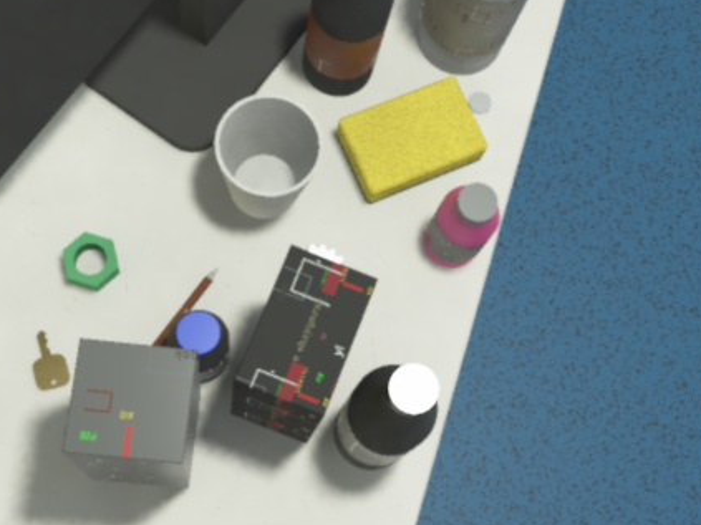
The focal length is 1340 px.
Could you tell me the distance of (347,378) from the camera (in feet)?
3.47

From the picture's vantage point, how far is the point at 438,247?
41.39 inches

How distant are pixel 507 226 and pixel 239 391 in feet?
2.90

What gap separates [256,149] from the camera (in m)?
1.08

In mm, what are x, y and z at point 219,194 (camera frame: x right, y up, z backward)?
(-105, 55, -1081)

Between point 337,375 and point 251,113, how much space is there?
9.29 inches

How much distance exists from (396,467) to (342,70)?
31.3 cm

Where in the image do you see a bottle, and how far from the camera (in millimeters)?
(386, 416), 868 millimeters

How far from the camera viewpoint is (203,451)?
103.3 cm

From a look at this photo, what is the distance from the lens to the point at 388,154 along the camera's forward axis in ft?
3.50

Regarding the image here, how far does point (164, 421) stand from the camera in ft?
2.73

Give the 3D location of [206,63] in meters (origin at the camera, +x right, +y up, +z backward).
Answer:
(-0.117, 0.162, -1.095)

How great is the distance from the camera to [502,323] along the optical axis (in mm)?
1707

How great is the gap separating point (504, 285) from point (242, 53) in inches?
27.98

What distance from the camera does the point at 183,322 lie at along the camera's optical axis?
0.96 m
